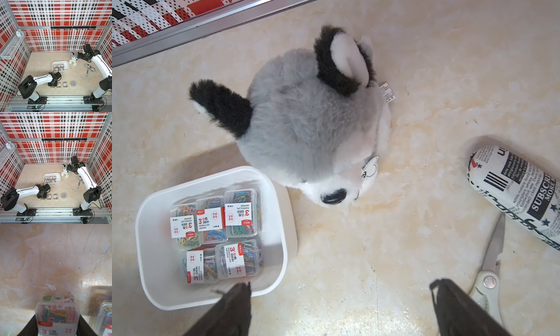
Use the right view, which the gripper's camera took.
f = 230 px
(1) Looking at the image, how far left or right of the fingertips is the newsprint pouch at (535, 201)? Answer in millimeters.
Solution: Best guess: 227 millimeters to the right.
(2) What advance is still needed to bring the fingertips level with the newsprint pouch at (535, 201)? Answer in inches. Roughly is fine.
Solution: Close to 6 inches.
